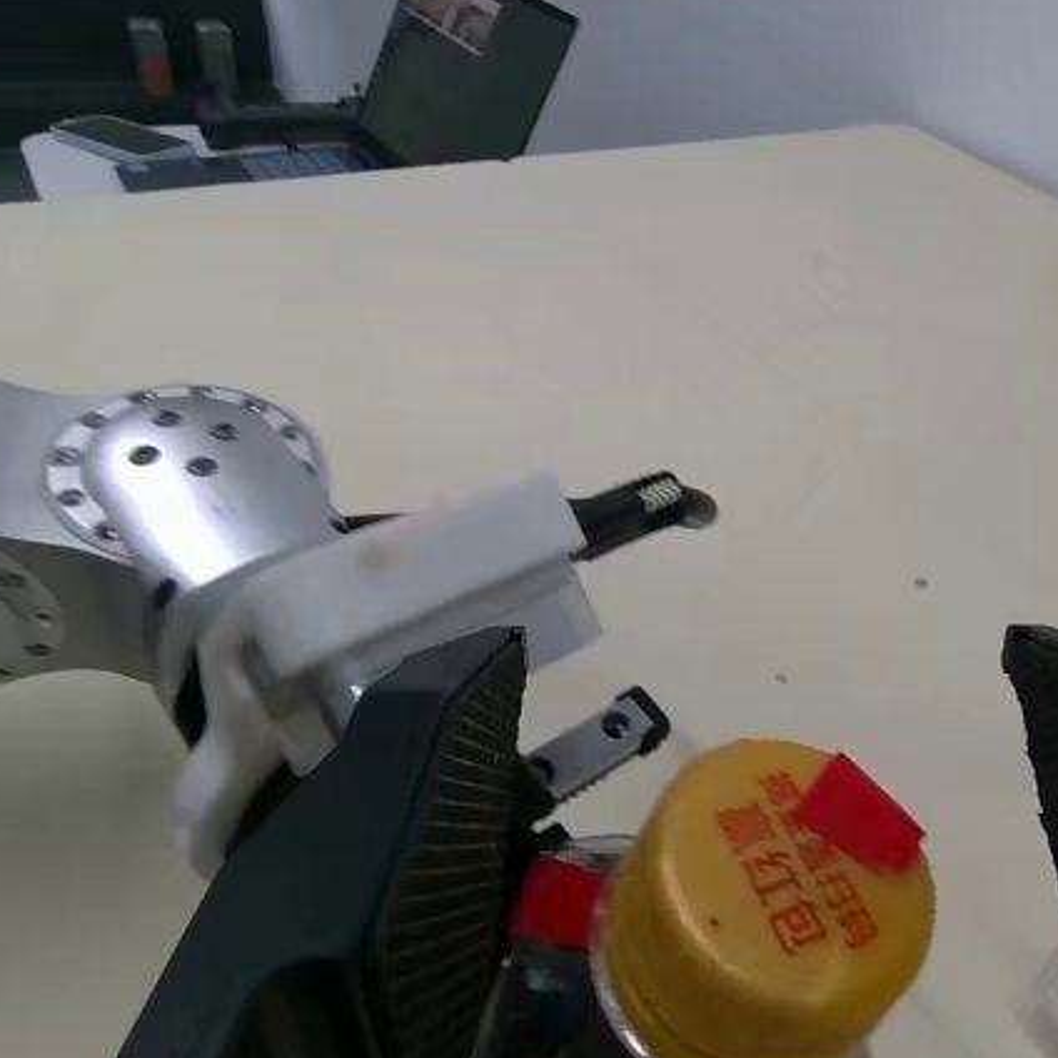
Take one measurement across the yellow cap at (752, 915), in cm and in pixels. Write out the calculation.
Real size: about 2.6 cm
Opposite edges: (644, 825), (878, 1020)
Size in pixels = sqrt((878 - 644)^2 + (1020 - 825)^2) = 305 px
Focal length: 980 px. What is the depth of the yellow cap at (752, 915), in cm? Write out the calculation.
Depth = focal length * real size / size in pixels = 980 * 2.6 / 305 = 8.4 cm
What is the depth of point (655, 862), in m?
0.088
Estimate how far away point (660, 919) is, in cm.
8.6
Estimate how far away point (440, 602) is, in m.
0.131
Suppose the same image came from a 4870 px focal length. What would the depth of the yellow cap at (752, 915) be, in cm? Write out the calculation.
Depth = focal length * real size / size in pixels = 4870 * 2.6 / 305 = 41.5 cm
